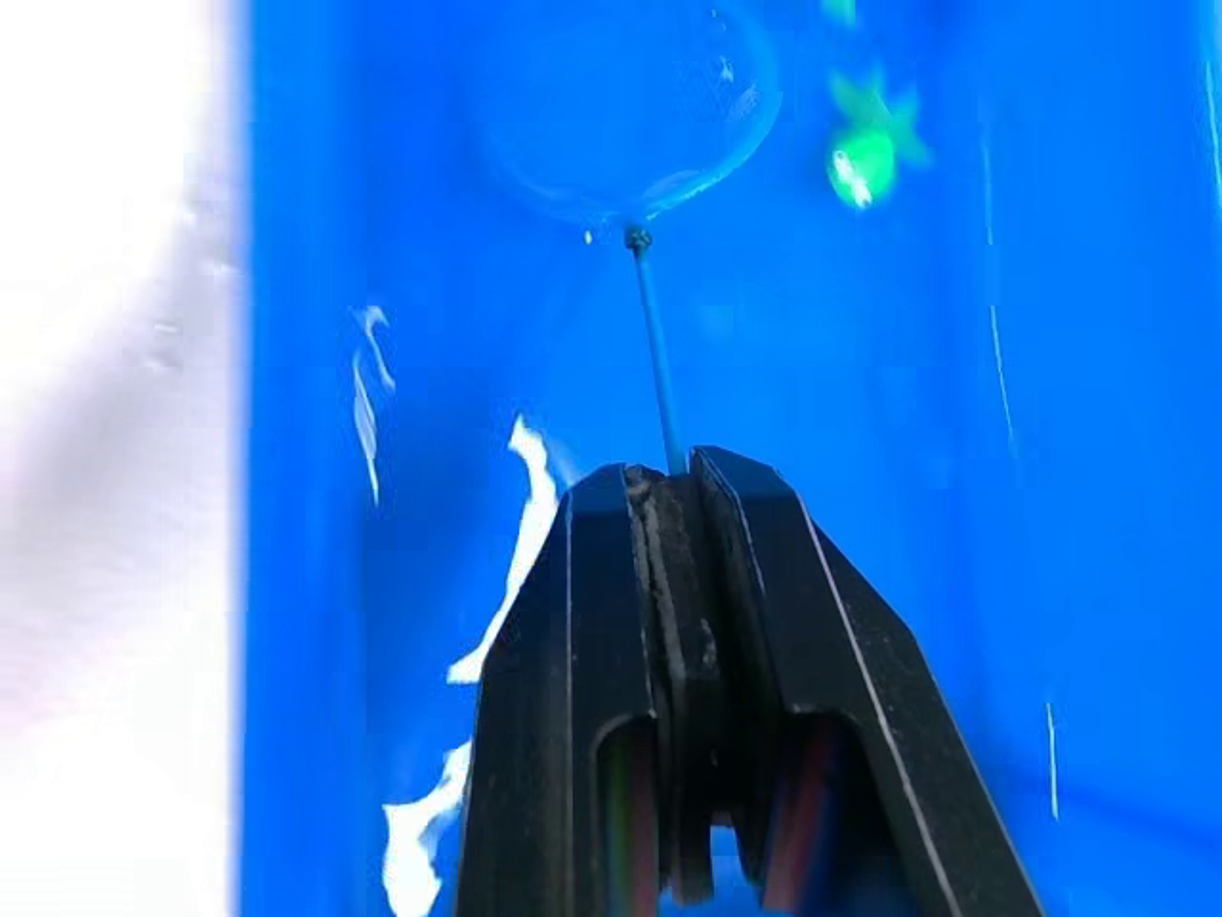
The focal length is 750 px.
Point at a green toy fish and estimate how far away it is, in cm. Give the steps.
Location: (881, 138)
Opposite edges: (868, 82), (883, 197)
Apparent size = √((883 - 868)² + (197 - 82)²) = 116 px
Physical size ≈ 2.9 cm
Distance from the camera = focal length · physical size / apparent size = 750 · 2.9 / 116 = 18.8 cm
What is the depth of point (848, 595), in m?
0.065
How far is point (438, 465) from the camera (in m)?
0.151
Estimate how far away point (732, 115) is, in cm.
15.6
